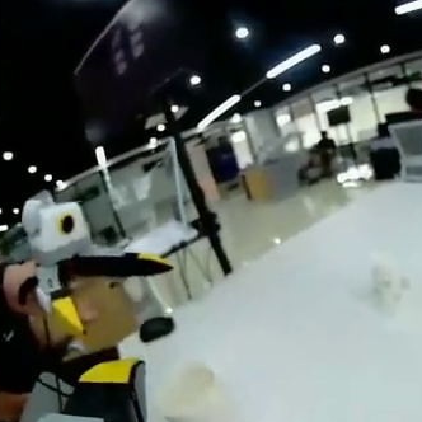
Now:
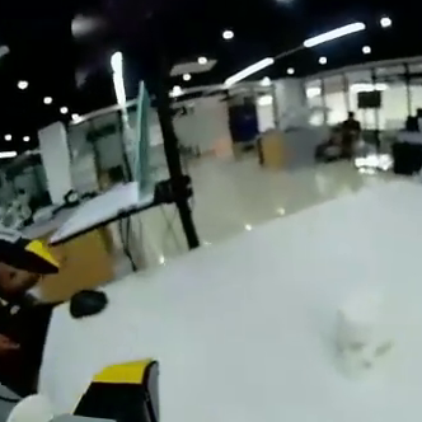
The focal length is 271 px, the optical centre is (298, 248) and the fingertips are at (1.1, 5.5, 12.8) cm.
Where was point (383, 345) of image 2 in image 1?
[405, 279]
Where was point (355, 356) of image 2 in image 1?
[388, 291]
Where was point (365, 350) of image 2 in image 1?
[394, 286]
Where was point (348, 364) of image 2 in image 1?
[384, 298]
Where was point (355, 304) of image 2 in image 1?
[380, 259]
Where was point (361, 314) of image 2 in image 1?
[386, 262]
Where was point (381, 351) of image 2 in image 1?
[405, 285]
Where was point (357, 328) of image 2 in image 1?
[386, 270]
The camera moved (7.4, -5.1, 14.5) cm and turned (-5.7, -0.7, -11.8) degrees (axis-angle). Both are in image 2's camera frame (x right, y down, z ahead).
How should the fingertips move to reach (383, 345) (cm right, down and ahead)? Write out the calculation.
In image 1: (405, 279)
Lens distortion: large, but it mostly cancels out here
Without the rotation = (405, 279) rotated by (5.7, 0.7, 11.8) degrees = (402, 274)
Disparity in y = 274 - 345 = -71 px
Pixels from centre = 274 - 248 = 26 px
Depth = (focal length * move down - pixels from centre * move ahead) / disparity = (271 * (-5.1) - 26 * 14.5) / (-71) = (-1382.1 - 377) / (-71) = -1759.1 / (-71) = 24.8 cm
Right of the camera ≈ 8.4 cm
Down from the camera ≈ 9.7 cm
Offset = (right, down, depth) - fingertips = (8.4, 9.7, 24.8) - (1.1, 5.5, 12.8) = (7.3, 4.2, 12.0) cm
Between the fingers? no
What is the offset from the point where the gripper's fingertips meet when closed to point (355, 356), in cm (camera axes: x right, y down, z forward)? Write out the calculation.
In image 1: (388, 291)
Lens distortion: large, but it mostly cancels out here
Without the rotation = (388, 291) rotated by (5.7, 0.7, 11.8) degrees = (383, 282)
Disparity in y = 282 - 356 = -74 px
Pixels from centre = 282 - 248 = 34 px
Depth = (focal length * move down - pixels from centre * move ahead) / disparity = (271 * (-5.1) - 34 * 14.5) / (-74) = (-1382.1 - 493) / (-74) = -1875.1 / (-74) = 25.3 cm
Right of the camera ≈ 5.7 cm
Down from the camera ≈ 10.9 cm
Offset = (right, down, depth) - fingertips = (5.7, 10.9, 25.3) - (1.1, 5.5, 12.8) = (4.6, 5.4, 12.5) cm
Between the fingers? no
